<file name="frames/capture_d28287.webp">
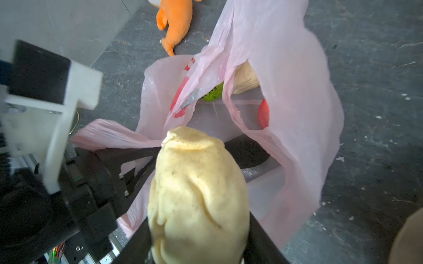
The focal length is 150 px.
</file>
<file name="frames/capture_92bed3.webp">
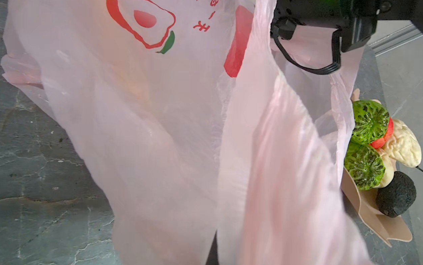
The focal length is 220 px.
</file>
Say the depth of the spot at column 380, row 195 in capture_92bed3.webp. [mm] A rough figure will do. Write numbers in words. Four hundred one millimetres.
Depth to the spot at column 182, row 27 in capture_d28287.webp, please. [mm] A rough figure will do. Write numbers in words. Three hundred forty-five millimetres.
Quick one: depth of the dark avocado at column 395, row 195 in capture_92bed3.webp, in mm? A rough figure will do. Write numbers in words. Three hundred eighty-two millimetres.
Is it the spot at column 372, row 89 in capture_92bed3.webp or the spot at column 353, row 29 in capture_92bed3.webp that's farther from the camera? The spot at column 372, row 89 in capture_92bed3.webp.
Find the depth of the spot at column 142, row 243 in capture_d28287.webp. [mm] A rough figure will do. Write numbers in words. Sixty-three millimetres.
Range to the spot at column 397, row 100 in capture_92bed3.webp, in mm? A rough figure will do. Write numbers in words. Six hundred eighty-five millimetres.
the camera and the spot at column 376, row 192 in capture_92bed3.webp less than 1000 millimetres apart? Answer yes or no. Yes.
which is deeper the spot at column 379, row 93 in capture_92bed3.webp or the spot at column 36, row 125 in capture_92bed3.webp The spot at column 379, row 93 in capture_92bed3.webp.
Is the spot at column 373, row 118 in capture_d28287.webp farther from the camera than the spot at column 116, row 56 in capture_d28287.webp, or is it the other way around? The spot at column 116, row 56 in capture_d28287.webp.
